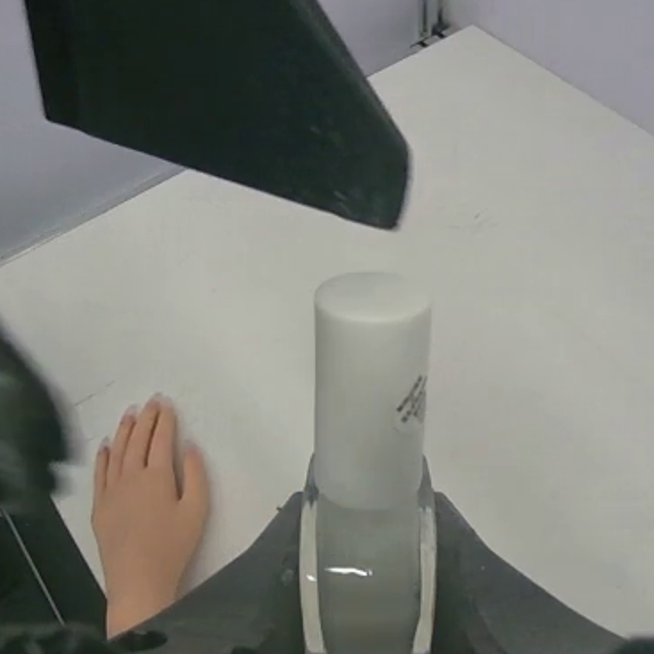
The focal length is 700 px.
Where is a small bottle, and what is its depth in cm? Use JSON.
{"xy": [367, 540], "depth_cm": 10.3}
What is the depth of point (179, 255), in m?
0.70
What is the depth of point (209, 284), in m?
0.67
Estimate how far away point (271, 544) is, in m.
0.11
